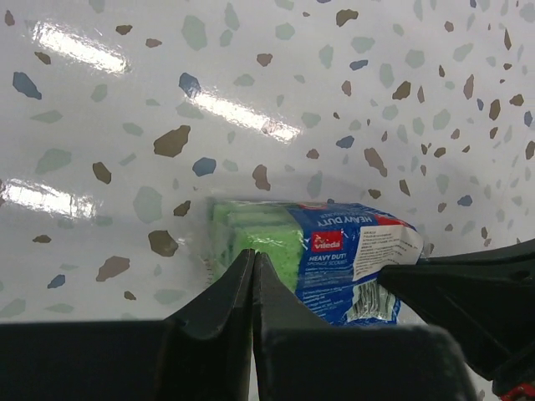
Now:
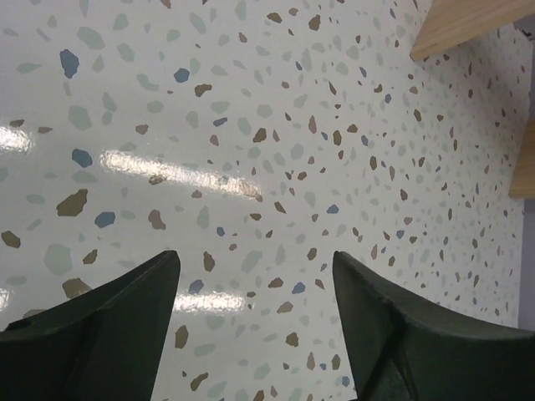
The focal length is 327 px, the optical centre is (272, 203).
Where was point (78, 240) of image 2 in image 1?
[172, 186]
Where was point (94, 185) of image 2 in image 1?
[198, 122]
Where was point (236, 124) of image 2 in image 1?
[377, 70]
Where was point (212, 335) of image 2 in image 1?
hidden
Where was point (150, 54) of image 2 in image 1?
out of view
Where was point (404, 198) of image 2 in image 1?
out of view
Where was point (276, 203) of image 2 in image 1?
[401, 181]
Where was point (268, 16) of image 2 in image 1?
out of view
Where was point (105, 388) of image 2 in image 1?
on the gripper
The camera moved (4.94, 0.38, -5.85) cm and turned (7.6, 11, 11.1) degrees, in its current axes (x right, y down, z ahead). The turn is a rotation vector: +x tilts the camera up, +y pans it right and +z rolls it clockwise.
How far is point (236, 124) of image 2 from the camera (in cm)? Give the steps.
Same point in image 1: (377, 70)
Lens distortion: small
Without the rotation = (377, 70) rotated by (-7.6, -11, -11.1) degrees = (287, 111)
Shift in x = 287 - 236 = 51 px
Pixels from centre = 287 - 272 = 15 px
Depth = (focal length × move right - pixels from centre × move ahead) / shift = (327 × 4.94 - 15 × (-5.85)) / 51 = (1615.38 - (-87.75)) / 51 = 1703.13 / 51 = 33.4 cm
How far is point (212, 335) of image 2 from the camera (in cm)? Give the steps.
Same point in image 1: hidden, so can't triangulate
Depth ≈ 31.0 cm
